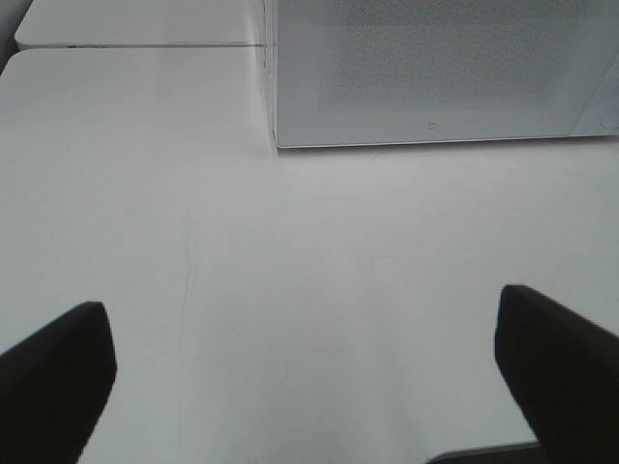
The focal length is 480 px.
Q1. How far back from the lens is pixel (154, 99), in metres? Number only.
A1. 0.612

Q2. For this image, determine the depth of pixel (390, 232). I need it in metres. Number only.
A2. 0.473

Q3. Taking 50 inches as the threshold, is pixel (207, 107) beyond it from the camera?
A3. nope

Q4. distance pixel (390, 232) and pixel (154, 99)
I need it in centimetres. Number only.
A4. 35.1

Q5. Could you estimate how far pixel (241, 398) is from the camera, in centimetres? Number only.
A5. 36.0

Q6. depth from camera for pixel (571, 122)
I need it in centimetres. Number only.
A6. 54.9

